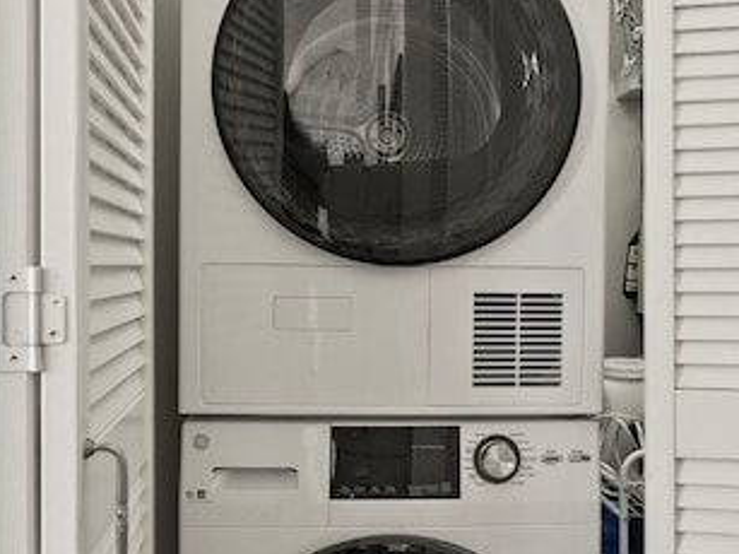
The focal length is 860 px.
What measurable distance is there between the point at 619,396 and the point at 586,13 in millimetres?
782

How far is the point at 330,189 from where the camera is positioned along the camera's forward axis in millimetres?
1535

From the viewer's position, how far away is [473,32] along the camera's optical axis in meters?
1.53

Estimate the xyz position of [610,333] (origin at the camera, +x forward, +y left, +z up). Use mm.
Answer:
(2286, -650, -152)

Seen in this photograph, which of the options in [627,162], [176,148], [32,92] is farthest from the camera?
[627,162]

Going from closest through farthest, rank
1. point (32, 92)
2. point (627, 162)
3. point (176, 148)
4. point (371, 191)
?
point (32, 92), point (371, 191), point (176, 148), point (627, 162)

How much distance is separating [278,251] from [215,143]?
0.22m

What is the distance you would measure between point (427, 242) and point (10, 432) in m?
0.85

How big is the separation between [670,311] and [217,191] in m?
0.80

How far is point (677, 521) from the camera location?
4.25ft

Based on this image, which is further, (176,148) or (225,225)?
(176,148)

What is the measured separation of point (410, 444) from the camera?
1555 mm

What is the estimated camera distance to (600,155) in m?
1.55

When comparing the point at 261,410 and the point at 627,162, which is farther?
the point at 627,162

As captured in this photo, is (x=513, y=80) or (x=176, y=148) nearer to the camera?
(x=513, y=80)

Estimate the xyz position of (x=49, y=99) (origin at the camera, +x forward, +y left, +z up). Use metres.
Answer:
(0.85, 0.32, 0.18)

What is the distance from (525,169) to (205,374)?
0.69 m

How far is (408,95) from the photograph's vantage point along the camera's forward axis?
1537 mm

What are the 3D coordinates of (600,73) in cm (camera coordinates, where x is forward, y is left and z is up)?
(155, -42, 37)

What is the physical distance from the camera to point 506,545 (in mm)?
1532

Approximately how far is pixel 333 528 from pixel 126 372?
0.52 m

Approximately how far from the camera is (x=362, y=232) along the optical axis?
5.03ft

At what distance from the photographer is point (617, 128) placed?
234 centimetres
